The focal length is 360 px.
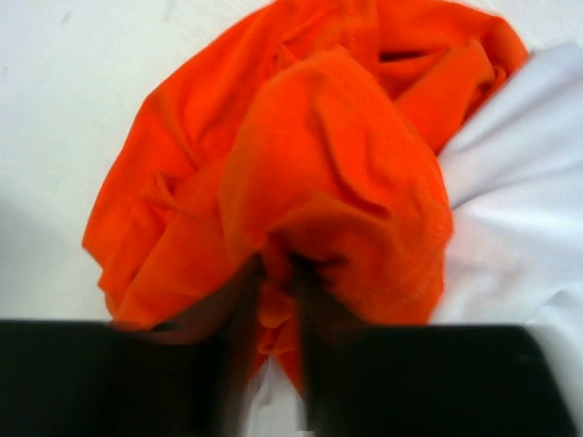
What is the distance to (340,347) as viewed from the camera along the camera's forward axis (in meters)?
0.038

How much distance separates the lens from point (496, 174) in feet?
0.445

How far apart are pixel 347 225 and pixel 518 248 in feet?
0.228

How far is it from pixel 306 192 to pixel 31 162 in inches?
8.01

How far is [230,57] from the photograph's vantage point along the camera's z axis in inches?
7.78

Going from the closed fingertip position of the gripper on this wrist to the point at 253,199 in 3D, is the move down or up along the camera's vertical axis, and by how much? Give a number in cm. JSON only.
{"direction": "up", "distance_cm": 2.5}

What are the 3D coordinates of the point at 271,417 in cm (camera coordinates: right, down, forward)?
(-1.3, 13.0, 23.8)

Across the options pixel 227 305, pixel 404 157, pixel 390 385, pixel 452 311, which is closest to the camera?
pixel 390 385

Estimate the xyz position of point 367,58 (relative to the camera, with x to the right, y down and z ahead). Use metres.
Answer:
(0.038, -0.083, 0.179)

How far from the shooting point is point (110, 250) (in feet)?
0.712

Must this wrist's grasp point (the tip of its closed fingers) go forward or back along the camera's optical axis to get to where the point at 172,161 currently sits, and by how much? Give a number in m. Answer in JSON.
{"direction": "forward", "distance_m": 0.067}

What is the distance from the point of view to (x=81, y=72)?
218mm

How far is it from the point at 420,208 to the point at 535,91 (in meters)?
0.080

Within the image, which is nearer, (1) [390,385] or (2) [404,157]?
(1) [390,385]

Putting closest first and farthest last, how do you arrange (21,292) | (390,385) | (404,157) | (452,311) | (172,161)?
(390,385) < (404,157) < (452,311) < (172,161) < (21,292)

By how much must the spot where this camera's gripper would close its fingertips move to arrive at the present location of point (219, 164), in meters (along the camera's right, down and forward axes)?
(-0.033, -0.049, 0.045)

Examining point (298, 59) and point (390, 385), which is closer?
point (390, 385)

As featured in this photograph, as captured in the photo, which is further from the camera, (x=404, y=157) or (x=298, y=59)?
(x=298, y=59)

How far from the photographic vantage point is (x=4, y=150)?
226 millimetres

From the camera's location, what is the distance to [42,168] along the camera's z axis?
0.743ft

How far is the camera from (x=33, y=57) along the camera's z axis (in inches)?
8.61

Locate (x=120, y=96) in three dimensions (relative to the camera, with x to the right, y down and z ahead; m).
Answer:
(-0.106, -0.079, 0.218)

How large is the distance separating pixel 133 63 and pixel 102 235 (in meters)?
0.107

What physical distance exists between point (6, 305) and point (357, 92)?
0.867ft

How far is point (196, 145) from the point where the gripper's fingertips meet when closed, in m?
0.098

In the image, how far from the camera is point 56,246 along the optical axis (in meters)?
0.232
